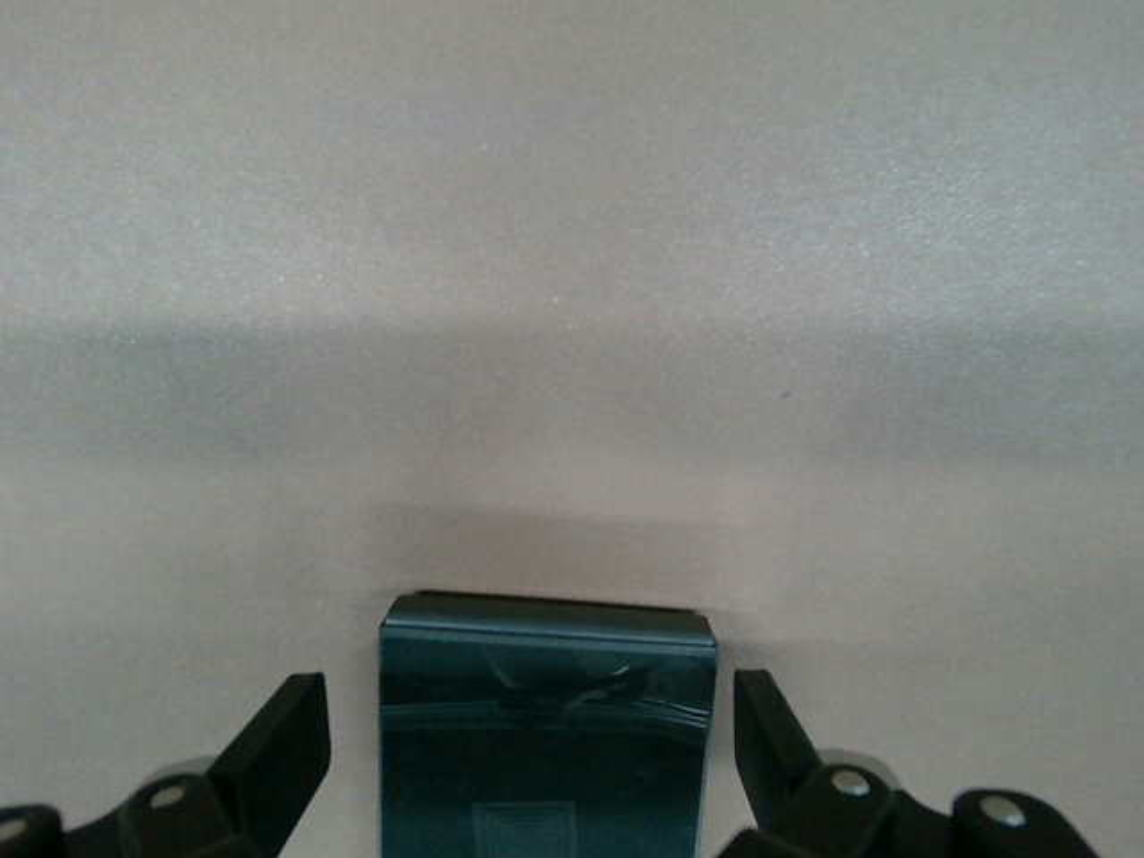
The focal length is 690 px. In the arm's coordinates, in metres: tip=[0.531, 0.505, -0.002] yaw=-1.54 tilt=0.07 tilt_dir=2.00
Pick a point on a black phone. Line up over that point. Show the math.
Black phone: at (546, 751)
Going straight down, the gripper lands at: (530, 683)
Error right in the image ≈ 0.006 m
Error up in the image ≈ -0.003 m
Image right, in the arm's axes = (cos(yaw), sin(yaw)) = (cos(-1.54), sin(-1.54)) = (0.031, -1.000)
Image up, in the arm's axes = (-sin(yaw), cos(yaw)) = (1.000, 0.031)
Move = error right × image right + error up × image up = 0.006 × (0.031, -1.000) + (-0.003) × (1.000, 0.031) = (-0.003, -0.006) m
New position = tip + move = (0.531, 0.505) + (-0.003, -0.006) = (0.528, 0.499) m
Length of the move = √((-0.003)² + (-0.006)²) = 0.007 m
Lined up to begin with (within 0.02 m)? 0.007 < 0.02, so yes
